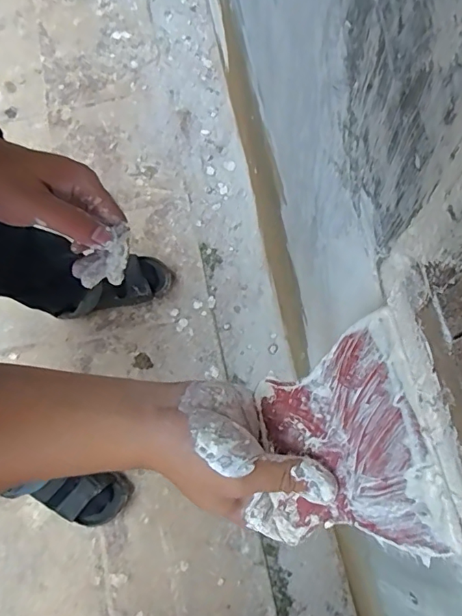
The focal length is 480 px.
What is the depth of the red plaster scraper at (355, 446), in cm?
26.7
